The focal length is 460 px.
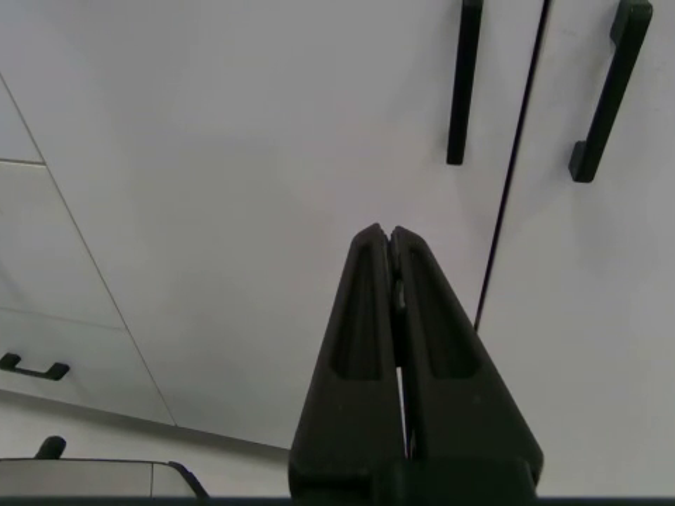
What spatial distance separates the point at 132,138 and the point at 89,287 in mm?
221

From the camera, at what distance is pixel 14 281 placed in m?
0.53

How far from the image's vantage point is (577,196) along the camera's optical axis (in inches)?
11.52

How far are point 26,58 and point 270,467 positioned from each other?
0.61 metres

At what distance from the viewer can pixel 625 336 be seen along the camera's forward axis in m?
0.36

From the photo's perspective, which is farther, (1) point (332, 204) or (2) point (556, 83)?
(1) point (332, 204)

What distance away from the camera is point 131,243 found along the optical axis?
0.43 m

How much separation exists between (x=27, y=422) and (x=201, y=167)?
0.71 m

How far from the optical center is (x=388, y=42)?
264mm

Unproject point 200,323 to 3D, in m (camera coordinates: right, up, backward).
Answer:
(-0.145, -0.076, -0.490)

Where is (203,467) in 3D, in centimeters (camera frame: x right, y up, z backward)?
(-20.8, -33.5, -71.4)

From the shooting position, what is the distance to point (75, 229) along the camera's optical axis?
0.44m

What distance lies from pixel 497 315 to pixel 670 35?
227mm

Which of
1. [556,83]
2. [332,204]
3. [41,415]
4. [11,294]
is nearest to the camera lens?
[556,83]

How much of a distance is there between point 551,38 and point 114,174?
33.8cm

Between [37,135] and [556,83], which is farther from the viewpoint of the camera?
[37,135]

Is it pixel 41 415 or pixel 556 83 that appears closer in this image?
pixel 556 83

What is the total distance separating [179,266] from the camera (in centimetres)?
43.9

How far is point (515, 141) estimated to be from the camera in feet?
0.93

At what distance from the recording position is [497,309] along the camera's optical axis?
1.224 feet

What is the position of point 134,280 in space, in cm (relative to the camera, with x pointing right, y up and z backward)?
(-20.5, -2.9, -47.0)

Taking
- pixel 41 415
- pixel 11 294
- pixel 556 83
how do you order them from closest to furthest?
1. pixel 556 83
2. pixel 11 294
3. pixel 41 415

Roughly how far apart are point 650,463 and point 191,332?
505mm
